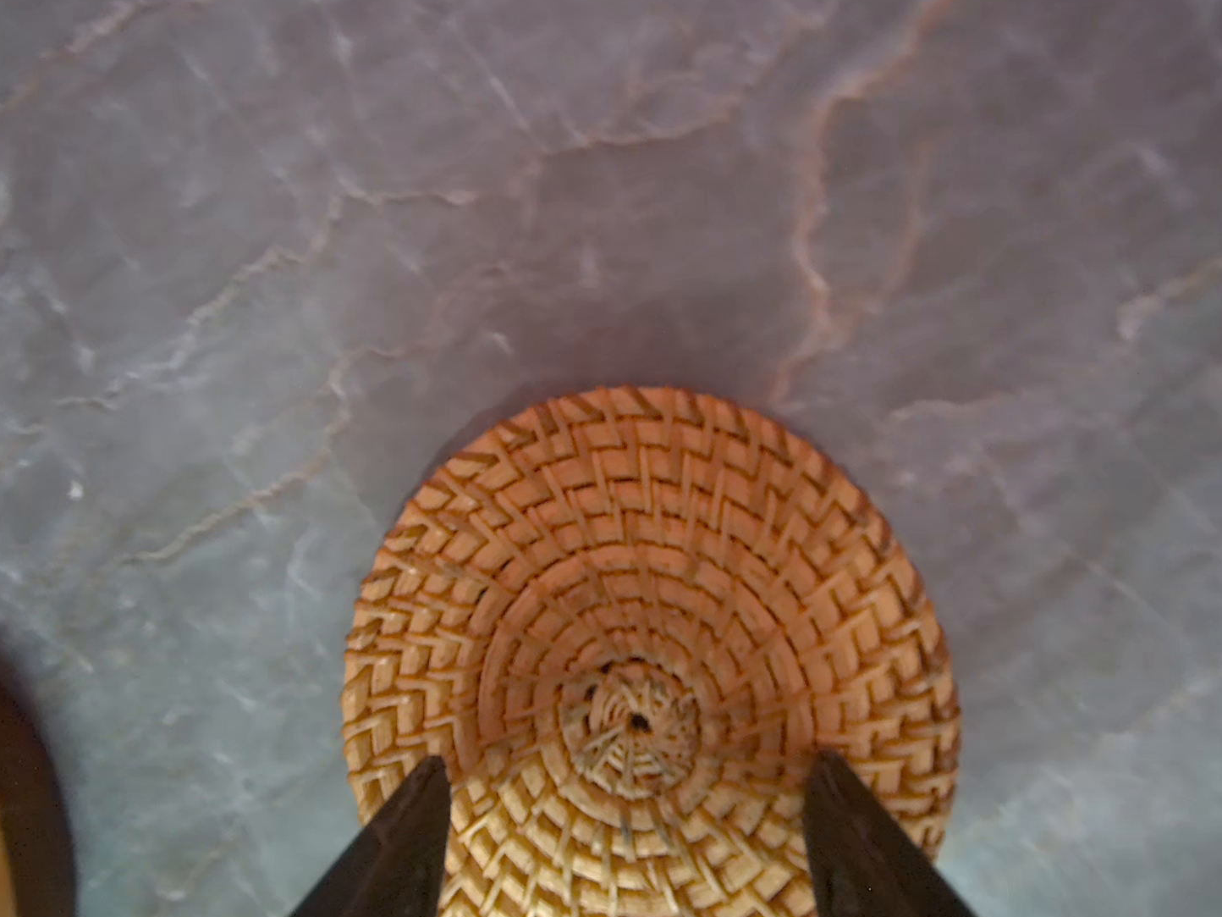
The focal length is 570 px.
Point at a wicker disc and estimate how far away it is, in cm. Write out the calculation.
Position in the image: (647, 615)
Edges: (345, 686), (954, 691)
Size in the image = √((954 − 345)² + (691 − 686)²) = 609 px
Real size ≈ 10.6 cm
Distance = focal length × real size / size in the image = 570 × 10.6 / 609 = 9.9 cm
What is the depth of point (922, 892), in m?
0.066
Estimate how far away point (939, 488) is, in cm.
10.0
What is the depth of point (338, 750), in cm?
11.0
